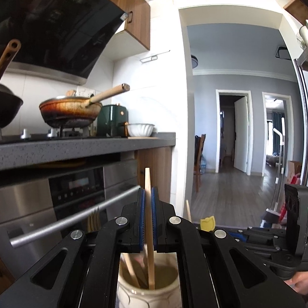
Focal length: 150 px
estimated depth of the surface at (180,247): 0.063m
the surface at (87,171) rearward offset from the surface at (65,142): 0.100m
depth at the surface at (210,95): 3.203m
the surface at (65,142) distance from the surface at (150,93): 0.884m
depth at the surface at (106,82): 1.127m
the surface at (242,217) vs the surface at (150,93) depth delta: 0.221m
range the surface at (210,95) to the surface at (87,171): 3.542m
